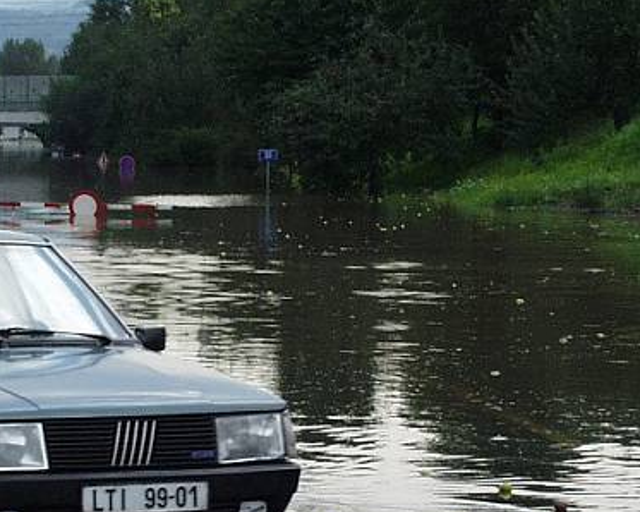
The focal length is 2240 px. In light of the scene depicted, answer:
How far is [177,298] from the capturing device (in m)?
26.7

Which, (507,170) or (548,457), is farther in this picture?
(507,170)

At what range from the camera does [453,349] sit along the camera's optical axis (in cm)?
2081

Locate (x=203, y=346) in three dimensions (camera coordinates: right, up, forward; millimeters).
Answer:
(-1060, -819, 20382)

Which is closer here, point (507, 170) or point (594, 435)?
point (594, 435)

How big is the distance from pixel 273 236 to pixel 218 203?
72.9 feet

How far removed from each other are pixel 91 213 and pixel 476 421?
1478 inches

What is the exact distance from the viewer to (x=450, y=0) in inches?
3170

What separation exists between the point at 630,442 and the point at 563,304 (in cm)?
1129

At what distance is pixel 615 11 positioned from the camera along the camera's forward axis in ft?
216

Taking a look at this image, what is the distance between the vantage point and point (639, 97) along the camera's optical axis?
2613 inches

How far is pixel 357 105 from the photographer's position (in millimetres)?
71051

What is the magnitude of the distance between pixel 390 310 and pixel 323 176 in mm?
47244

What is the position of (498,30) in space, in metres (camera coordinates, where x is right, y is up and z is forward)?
(6.33, 8.02, 80.61)

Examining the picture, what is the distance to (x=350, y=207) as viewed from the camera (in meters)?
62.3

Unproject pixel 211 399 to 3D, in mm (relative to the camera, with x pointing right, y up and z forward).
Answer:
(-414, -550, 8605)

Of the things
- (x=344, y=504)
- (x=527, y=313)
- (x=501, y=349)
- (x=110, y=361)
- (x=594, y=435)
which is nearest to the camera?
(x=110, y=361)

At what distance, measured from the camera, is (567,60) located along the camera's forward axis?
66579 mm

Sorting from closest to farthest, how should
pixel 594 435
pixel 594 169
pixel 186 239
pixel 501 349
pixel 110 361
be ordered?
1. pixel 110 361
2. pixel 594 435
3. pixel 501 349
4. pixel 186 239
5. pixel 594 169

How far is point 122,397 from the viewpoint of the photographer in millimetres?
8443

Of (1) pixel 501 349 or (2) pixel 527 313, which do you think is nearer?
(1) pixel 501 349

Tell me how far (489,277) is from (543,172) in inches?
1320

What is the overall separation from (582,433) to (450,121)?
197ft
